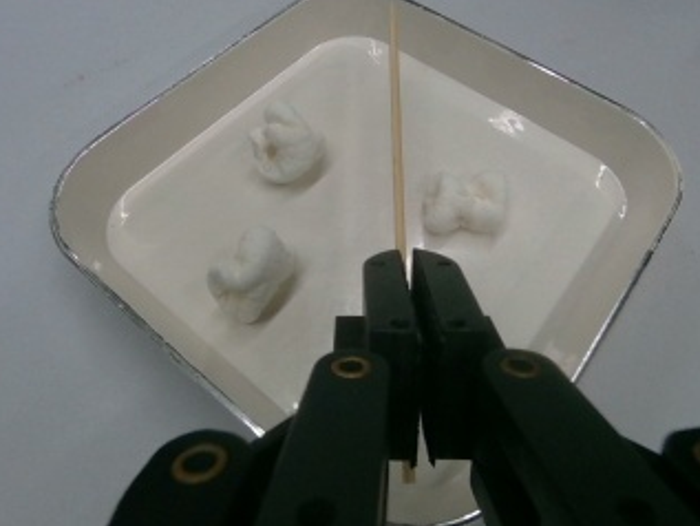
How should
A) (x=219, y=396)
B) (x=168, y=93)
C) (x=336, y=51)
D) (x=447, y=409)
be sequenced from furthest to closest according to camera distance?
(x=336, y=51), (x=168, y=93), (x=219, y=396), (x=447, y=409)

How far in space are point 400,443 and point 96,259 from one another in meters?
0.10

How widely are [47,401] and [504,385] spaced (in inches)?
4.79

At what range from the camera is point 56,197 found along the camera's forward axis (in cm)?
13.6

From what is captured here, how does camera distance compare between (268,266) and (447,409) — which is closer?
(447,409)

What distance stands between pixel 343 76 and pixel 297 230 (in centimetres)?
7.3

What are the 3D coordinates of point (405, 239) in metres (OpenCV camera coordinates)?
(0.017, -0.007, 0.151)

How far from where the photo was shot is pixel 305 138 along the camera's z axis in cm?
15.0

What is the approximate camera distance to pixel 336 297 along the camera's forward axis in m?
0.14

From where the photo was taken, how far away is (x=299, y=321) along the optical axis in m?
0.14

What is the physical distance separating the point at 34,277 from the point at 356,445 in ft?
0.44

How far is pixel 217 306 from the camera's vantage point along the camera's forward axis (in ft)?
0.46

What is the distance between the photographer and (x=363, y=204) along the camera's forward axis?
158 mm

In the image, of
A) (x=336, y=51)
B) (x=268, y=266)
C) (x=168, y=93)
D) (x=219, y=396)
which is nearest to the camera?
(x=219, y=396)

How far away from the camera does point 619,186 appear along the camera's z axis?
6.37 inches

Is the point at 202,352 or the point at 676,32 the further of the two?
the point at 676,32

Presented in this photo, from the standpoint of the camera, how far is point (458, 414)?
0.07 m

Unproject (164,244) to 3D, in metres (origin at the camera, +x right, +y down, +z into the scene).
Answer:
(-0.058, -0.006, 0.150)

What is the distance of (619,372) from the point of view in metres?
0.13

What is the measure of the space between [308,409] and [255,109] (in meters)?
0.14

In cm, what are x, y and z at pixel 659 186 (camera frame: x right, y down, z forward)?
(9.8, -2.4, 15.0)

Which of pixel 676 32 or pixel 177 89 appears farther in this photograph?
pixel 676 32

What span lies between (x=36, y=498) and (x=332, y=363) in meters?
0.10
